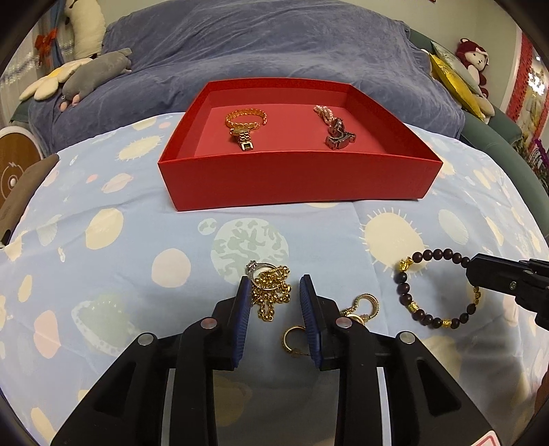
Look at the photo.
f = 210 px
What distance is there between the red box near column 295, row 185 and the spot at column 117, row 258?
14.9 cm
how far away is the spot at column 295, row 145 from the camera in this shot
22.9 cm
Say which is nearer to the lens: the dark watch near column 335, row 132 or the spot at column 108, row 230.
the spot at column 108, row 230
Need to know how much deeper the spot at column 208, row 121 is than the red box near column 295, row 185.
10.9 cm
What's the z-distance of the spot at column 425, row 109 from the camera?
66.9 cm
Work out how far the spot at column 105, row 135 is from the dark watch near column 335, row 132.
37.2 cm
